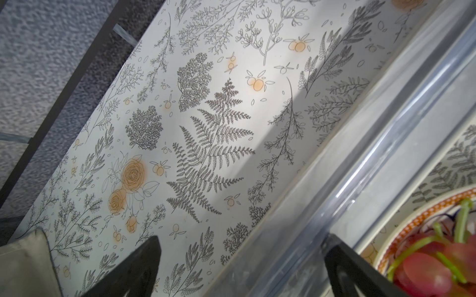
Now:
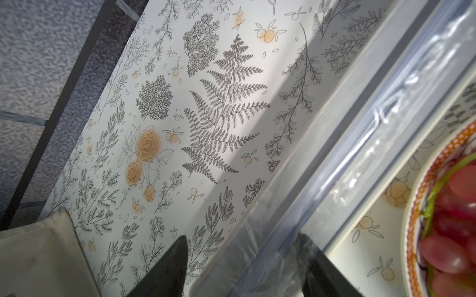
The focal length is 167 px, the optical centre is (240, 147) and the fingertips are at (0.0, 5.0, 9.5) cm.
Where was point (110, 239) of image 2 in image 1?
[88, 267]
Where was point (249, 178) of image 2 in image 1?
[230, 221]
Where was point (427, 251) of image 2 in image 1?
out of view
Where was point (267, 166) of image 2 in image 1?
[248, 212]
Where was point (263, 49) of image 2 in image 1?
[252, 97]
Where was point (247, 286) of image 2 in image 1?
out of view
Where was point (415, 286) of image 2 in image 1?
out of view
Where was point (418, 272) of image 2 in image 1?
out of view
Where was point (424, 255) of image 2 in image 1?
out of view
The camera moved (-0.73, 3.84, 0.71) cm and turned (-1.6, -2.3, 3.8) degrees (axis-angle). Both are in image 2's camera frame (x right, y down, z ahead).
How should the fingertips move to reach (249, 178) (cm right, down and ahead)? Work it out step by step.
Same point in image 1: (230, 221)
Lens distortion: small, but non-square pixels can throw off triangulation
Depth by eye ≈ 17.1 cm
Right of the camera ≈ 0.9 cm
Down from the camera ≈ 3.0 cm
Offset = (right, down, depth) − fingertips = (0.9, 3.0, 17.1) − (0.0, 5.0, 9.5) = (0.9, -2.0, 7.6) cm
Is that point where the fingertips would close? no
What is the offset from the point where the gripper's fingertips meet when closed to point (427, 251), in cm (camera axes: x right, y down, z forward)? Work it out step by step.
Same point in image 1: out of view, so can't triangulate
Depth by eye ≈ 10.0 cm
Right of the camera ≈ 11.2 cm
Down from the camera ≈ 5.8 cm
Offset = (right, down, depth) − fingertips = (11.2, 5.8, 10.0) − (0.0, 5.0, 9.5) = (11.2, 0.8, 0.5) cm
Is that point where the fingertips would close? no
